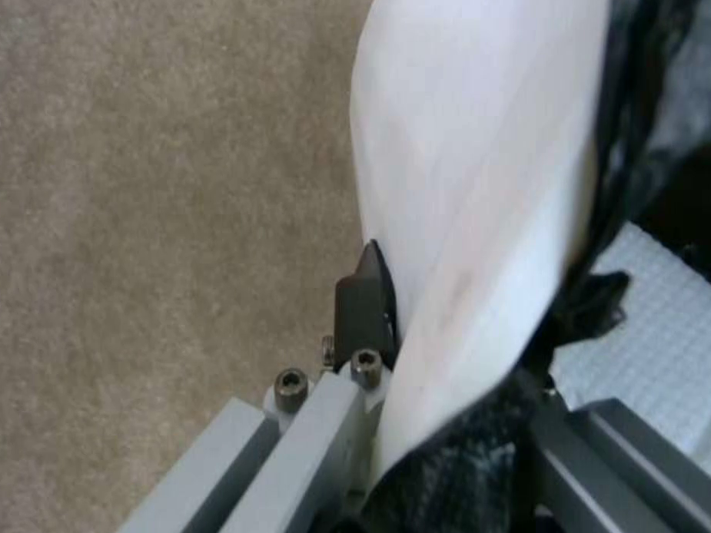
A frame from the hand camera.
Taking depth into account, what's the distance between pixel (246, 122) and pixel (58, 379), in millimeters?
224 mm
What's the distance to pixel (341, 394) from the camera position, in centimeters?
8.2 cm
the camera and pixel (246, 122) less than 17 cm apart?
no
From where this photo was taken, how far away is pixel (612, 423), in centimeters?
7.6 cm
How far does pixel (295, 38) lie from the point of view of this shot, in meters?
0.388 m
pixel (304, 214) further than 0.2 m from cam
yes
